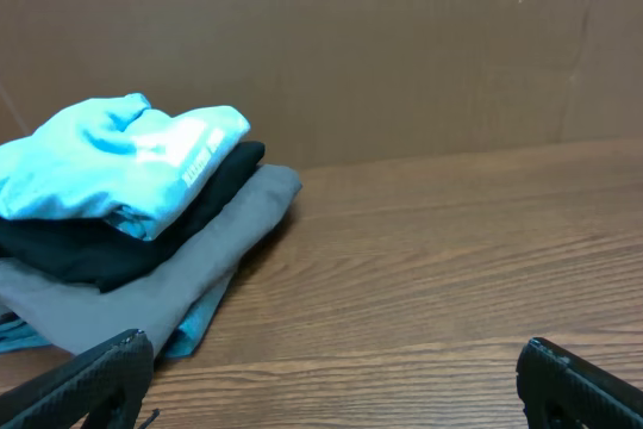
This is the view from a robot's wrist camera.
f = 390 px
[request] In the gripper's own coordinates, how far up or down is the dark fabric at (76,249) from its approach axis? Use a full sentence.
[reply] The TCP, moving up or down in the gripper frame to center on the dark fabric at (76,249), needs to go 0.081 metres down.
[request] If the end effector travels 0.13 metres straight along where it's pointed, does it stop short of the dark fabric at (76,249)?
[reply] yes
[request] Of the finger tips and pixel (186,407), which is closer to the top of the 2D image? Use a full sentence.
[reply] The finger tips are nearer the top of the 2D image than pixel (186,407).
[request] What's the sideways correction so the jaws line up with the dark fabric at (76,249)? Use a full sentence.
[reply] Compared with the fingertips, the dark fabric at (76,249) sits off to the side by 0.201 metres to the left.
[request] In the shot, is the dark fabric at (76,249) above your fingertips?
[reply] Yes.
